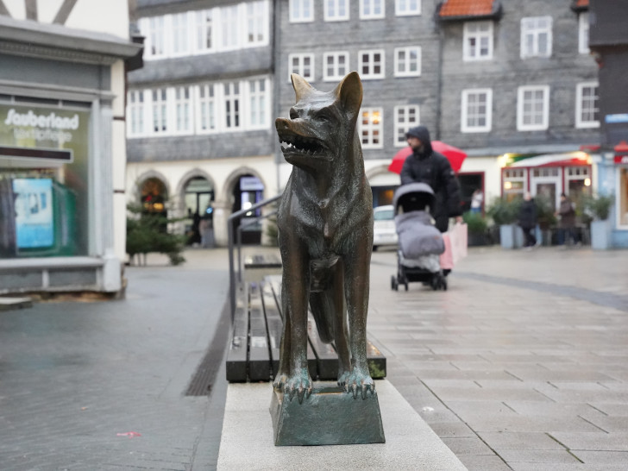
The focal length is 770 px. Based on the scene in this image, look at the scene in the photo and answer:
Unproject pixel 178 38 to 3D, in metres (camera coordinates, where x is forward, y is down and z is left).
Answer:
(37.72, -9.67, 6.66)

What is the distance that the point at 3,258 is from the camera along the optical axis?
10.8m

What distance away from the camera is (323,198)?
2.95 metres

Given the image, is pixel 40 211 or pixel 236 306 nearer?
pixel 236 306

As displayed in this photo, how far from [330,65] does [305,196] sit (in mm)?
33169

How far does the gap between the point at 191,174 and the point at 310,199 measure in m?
35.1

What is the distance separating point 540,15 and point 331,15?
362 inches

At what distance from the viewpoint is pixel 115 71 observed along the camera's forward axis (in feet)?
37.4

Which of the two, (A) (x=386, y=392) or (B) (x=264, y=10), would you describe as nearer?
(A) (x=386, y=392)

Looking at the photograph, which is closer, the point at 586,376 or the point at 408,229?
the point at 586,376

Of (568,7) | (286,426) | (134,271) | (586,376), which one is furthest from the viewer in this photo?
(568,7)

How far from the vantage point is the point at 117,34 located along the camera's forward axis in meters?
11.5

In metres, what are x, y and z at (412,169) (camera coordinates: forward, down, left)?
(10.91, -0.94, -1.40)

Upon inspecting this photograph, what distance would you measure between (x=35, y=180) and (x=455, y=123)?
2514 cm

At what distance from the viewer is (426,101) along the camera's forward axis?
34125 mm

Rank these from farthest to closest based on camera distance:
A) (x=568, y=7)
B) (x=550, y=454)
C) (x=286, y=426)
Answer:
(x=568, y=7) → (x=550, y=454) → (x=286, y=426)

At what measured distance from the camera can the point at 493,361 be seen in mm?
5805

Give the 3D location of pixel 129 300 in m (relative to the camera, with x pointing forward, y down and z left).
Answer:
(11.45, 0.97, 2.74)

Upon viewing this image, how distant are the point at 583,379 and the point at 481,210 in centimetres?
2806

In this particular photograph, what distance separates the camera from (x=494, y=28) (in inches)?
1325

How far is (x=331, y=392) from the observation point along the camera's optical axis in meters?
3.03

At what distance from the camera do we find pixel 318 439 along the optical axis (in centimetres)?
298

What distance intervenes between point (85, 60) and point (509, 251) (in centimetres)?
1734
